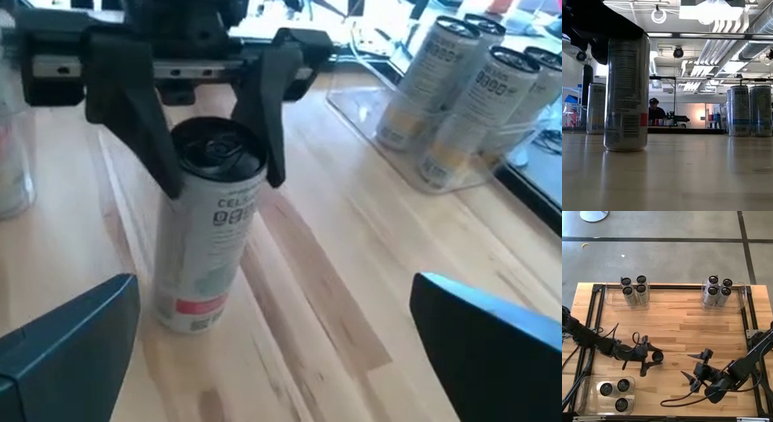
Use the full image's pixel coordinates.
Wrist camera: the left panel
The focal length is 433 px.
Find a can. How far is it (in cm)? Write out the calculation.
Pixel: (206, 230)
Endpoints: (159, 219), (249, 232)
Size in pixels = √((249 - 159)² + (232 - 219)²) = 91 px
Actual size ≈ 5.2 cm
Distance = focal length × actual size / size in pixels = 433 × 5.2 / 91 = 24.7 cm
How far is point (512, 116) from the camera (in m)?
0.464
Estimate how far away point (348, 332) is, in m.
0.352
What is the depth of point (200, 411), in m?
0.283
